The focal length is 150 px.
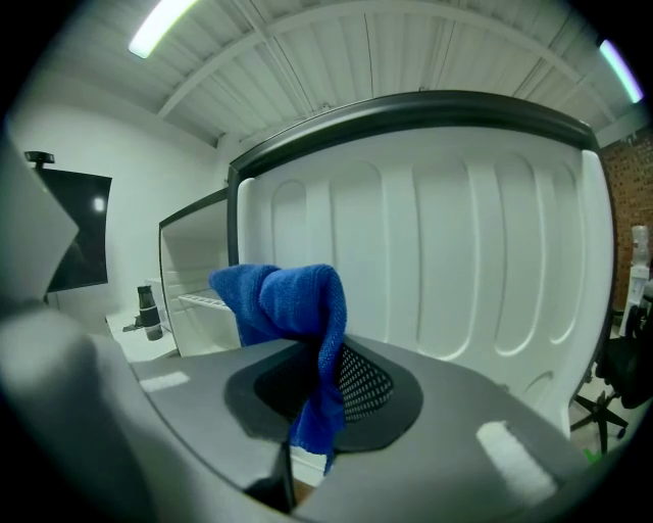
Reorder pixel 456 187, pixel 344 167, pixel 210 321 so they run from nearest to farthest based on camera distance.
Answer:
1. pixel 456 187
2. pixel 344 167
3. pixel 210 321

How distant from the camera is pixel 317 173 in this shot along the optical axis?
11.4cm

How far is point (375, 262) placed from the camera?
0.336 feet

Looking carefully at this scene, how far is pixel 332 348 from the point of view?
0.282ft

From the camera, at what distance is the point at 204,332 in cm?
40.7

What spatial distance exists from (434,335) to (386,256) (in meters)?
0.066

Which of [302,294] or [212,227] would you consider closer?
[302,294]

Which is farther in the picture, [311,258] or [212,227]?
[212,227]

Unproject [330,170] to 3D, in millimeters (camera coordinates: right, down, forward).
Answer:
(1, -68, 110)

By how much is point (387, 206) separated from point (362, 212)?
17 millimetres

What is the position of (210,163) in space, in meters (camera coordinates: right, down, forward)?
(-1.631, -1.299, 1.611)

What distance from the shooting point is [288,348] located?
7.9 cm

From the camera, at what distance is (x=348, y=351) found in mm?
82

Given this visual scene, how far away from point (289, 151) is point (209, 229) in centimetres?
38.2

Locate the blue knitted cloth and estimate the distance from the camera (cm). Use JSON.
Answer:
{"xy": [287, 295], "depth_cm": 8.7}

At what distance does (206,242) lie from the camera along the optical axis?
447 mm

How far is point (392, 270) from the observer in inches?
3.88

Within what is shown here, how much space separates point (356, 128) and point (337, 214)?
0.218ft
